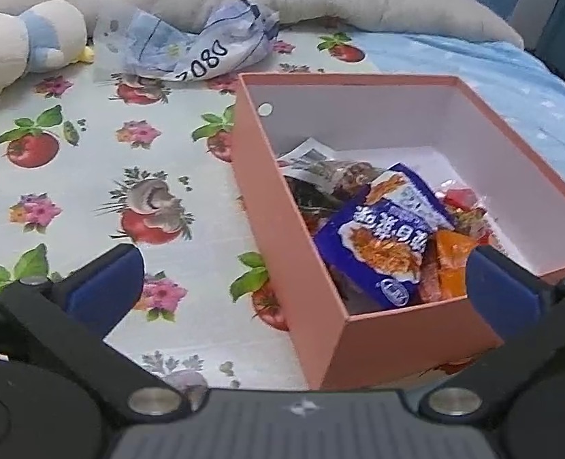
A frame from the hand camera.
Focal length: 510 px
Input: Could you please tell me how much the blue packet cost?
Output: Sorry, the photo can't show its price.
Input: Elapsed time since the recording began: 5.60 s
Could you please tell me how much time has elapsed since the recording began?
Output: 5.60 s
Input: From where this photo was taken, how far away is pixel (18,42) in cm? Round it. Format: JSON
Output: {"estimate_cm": 59}
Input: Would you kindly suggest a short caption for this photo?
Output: Gripper reaching towards packets in a box
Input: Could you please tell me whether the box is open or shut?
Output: The box is open at the top.
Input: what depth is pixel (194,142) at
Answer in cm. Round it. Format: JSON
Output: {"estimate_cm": 63}
